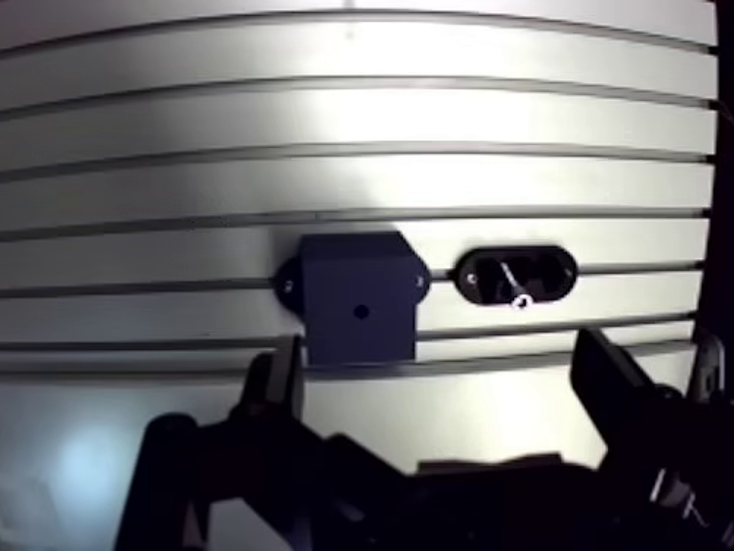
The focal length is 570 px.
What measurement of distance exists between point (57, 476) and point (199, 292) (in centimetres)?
24.4

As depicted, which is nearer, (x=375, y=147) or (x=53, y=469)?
(x=375, y=147)

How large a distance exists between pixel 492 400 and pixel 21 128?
17.75 inches

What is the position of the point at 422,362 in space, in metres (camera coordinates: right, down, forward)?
(0.046, 0.072, 0.462)

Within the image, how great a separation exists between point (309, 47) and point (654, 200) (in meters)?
0.311

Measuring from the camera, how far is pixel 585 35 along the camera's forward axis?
39.5 centimetres

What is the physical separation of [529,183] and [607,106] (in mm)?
95

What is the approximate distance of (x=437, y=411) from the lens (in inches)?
18.39

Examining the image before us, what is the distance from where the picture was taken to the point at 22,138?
1.219ft

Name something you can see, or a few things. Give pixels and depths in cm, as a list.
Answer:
- black oval holder (473,274): 43.3 cm
- bench (308,145): 40.7 cm
- dark-blue block (358,298): 36.6 cm

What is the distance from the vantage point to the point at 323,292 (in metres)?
0.362

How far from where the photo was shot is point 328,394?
451 millimetres

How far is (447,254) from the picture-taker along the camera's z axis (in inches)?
17.15

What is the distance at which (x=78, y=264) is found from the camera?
407 mm

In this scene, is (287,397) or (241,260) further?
(241,260)

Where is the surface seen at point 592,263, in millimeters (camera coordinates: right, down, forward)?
(191, -11, 451)

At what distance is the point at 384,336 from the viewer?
14.77 inches

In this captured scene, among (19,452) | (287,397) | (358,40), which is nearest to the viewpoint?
(287,397)
